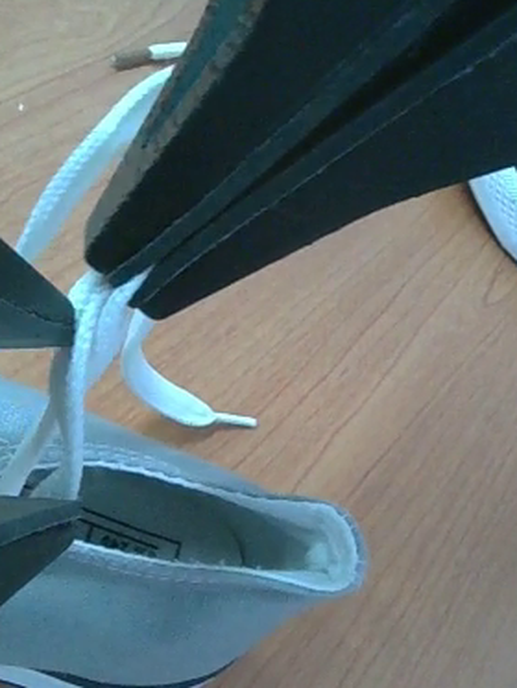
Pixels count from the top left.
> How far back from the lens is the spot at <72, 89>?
0.273 m.
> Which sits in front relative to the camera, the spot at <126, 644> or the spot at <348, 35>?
The spot at <348, 35>.
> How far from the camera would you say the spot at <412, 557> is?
0.257 m.
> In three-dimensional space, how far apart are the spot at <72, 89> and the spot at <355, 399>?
0.154 m.
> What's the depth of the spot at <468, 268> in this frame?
0.352 m.
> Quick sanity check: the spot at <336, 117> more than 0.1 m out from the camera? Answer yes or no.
No.
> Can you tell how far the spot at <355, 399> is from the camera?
0.277 m.
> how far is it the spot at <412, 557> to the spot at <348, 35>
0.222 m.
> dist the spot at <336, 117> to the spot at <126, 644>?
0.124 m.
